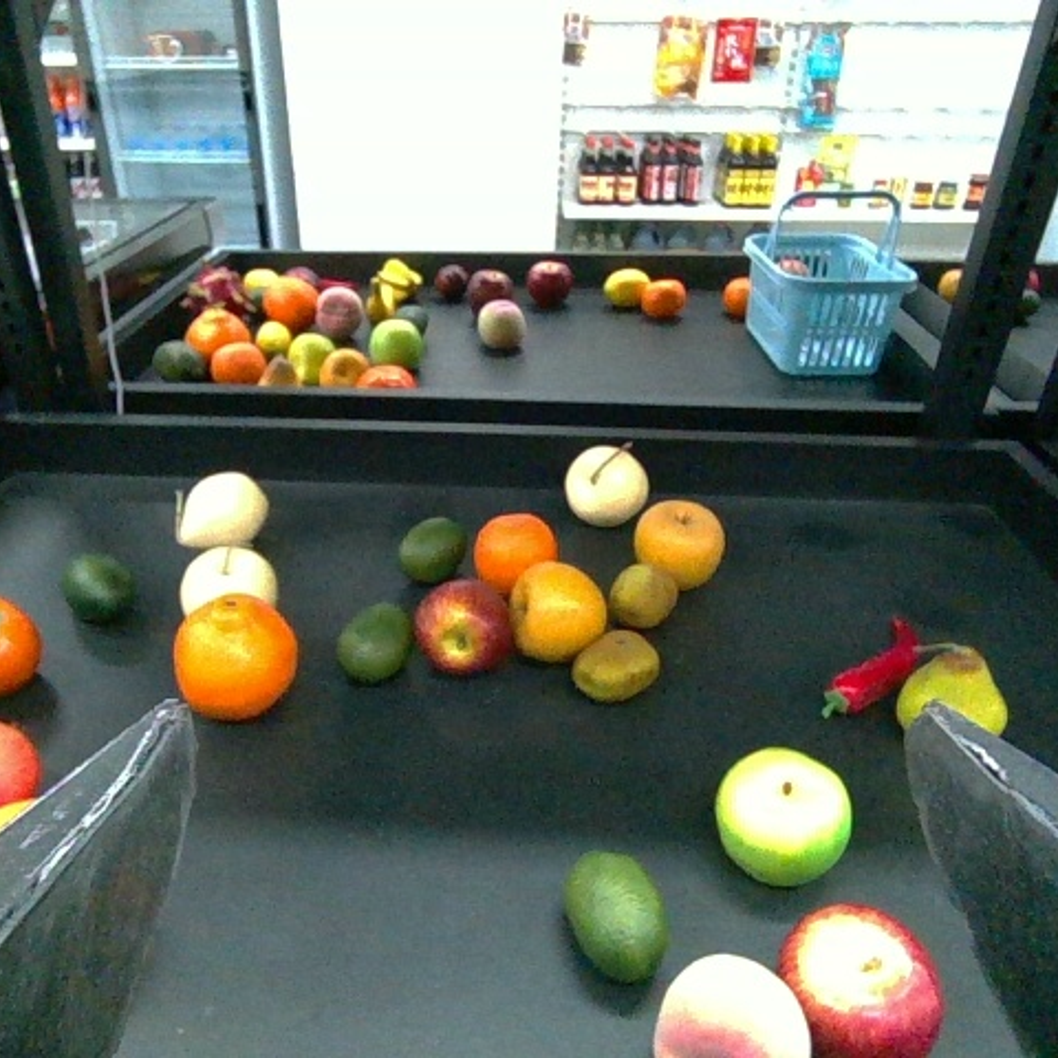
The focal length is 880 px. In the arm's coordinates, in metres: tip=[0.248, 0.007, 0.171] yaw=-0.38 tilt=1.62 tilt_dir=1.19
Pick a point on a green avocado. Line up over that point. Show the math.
Green avocado: pixel (618, 913)
Spot straight below the gripper: below the picture
Offset right in the picture ≈ 0.064 m
Offset up in the picture ≈ 0.265 m
Picture right, in the arm's axes = (cos(yaw), sin(yaw)) = (cos(-0.38), sin(-0.38)) = (0.929, -0.371)
Picture up, in the arm's axes = (-sin(yaw), cos(yaw)) = (0.371, 0.929)
Move = offset right × picture right + offset up × picture up = 0.064 × (0.929, -0.371) + 0.265 × (0.371, 0.929) = (0.158, 0.222) m
Target = tip + move = (0.248, 0.007) + (0.158, 0.222) = (0.406, 0.229) m
Distance to move = √(0.158² + 0.222²) = 0.272 m
Lined up to begin with (within 0.02 m)? 0.272 ≥ 0.02, so no
